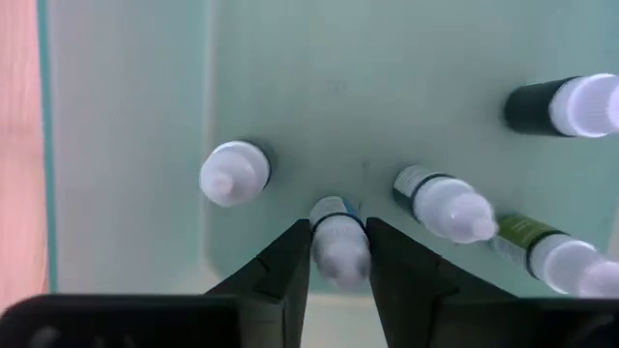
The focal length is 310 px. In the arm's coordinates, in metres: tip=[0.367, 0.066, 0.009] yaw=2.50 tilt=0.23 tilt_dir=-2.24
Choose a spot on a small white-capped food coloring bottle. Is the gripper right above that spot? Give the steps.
Small white-capped food coloring bottle: pixel (338, 246)
Spot straight below the gripper: (341, 231)
Offset right in the picture ≈ -0.004 m
Offset up in the picture ≈ 0.005 m (as if seen from straight overhead; perspective puts the point's pixel below the landing spot)
Picture right, in the arm's axes = (cos(yaw), sin(yaw)) = (cos(2.50), sin(2.50)) = (-0.801, 0.598)
Picture up, in the arm's axes = (-sin(yaw), cos(yaw)) = (-0.598, -0.801)
Move = offset right × picture right + offset up × picture up = -0.004 × (-0.801, 0.598) + 0.005 × (-0.598, -0.801) = (0.000, -0.006) m
Target = tip + move = (0.367, 0.066) + (0.000, -0.006) = (0.367, 0.060) m
Length of the move = √(0.000² + (-0.006)²) = 0.006 m
Lined up (within 0.02 m)? 0.006 < 0.02, so yes
